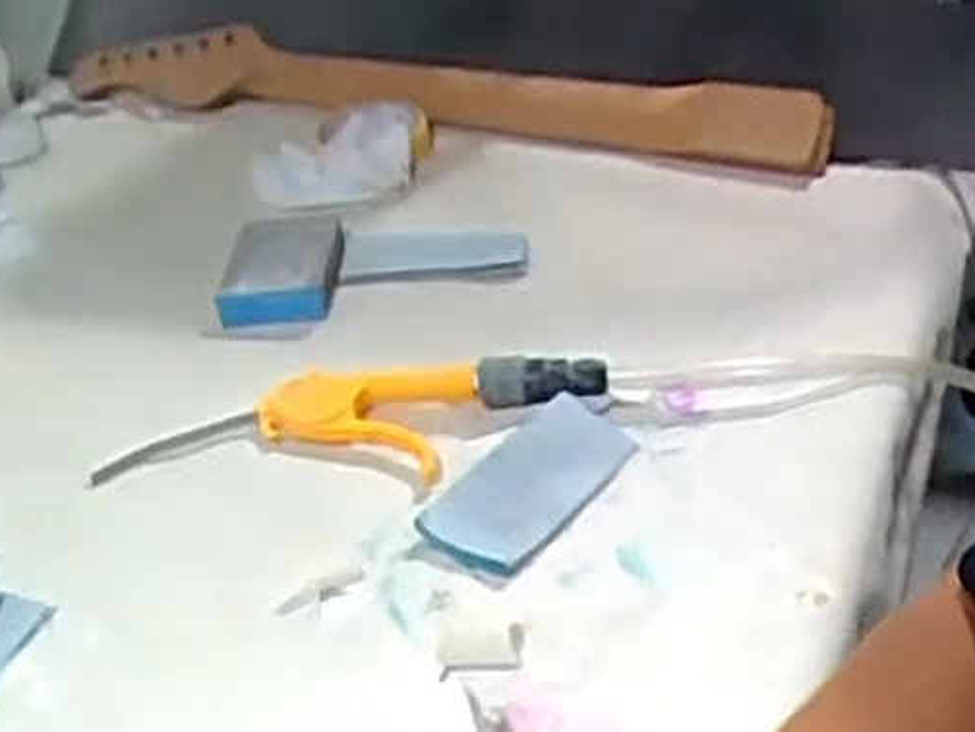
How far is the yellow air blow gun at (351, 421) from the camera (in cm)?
82.1
